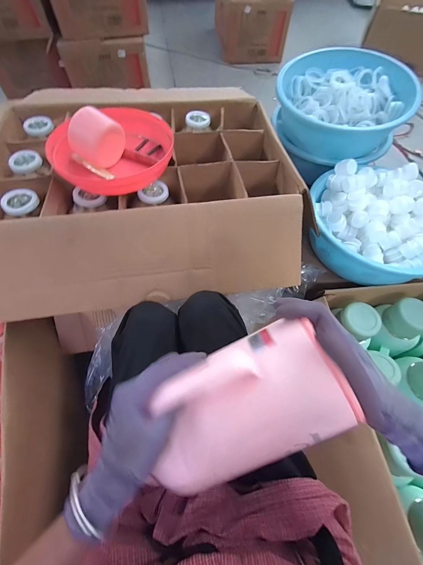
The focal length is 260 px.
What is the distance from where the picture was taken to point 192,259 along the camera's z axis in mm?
490

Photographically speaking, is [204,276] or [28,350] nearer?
[204,276]

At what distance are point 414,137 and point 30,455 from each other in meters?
2.044

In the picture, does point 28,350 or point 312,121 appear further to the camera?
point 312,121

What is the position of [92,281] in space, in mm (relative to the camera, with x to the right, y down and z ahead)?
(-226, -3, 490)

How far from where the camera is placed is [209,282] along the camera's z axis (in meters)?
0.501

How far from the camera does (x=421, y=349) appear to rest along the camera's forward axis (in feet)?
2.189

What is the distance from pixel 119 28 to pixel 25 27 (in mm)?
433

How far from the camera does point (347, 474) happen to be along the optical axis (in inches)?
18.53

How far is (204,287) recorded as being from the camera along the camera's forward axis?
1.651 feet

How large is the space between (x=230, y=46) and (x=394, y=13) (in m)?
0.925

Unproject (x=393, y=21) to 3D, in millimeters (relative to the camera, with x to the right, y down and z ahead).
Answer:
(1027, -1471, 1461)

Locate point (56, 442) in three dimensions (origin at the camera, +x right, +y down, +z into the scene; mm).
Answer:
(-358, 368, 599)

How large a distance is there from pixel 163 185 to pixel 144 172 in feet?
0.135

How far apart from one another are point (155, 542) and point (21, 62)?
6.310 feet

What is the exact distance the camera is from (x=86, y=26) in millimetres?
1130

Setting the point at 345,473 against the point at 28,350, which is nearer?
the point at 345,473

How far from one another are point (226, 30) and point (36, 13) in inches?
41.47

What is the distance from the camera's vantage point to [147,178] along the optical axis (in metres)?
0.487

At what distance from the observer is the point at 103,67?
1240mm

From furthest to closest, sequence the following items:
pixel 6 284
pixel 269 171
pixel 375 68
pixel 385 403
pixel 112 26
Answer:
pixel 112 26 > pixel 375 68 > pixel 269 171 > pixel 6 284 > pixel 385 403

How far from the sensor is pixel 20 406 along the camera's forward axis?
535 millimetres

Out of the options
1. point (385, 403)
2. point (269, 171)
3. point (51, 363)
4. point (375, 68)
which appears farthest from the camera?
point (375, 68)
